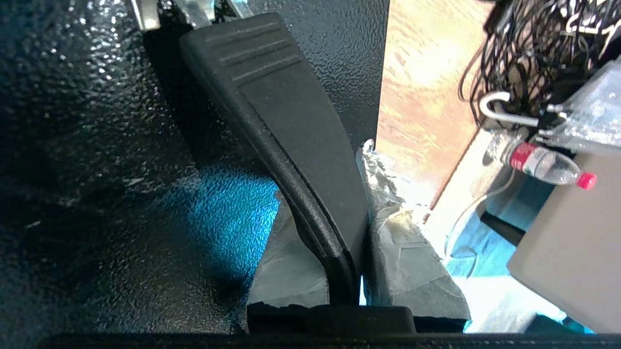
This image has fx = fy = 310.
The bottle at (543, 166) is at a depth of 26.3 inches.
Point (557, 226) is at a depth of 28.4 inches.
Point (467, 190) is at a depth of 32.4 inches.
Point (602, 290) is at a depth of 25.4 inches.
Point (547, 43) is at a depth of 25.7 inches.
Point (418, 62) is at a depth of 21.9 inches.
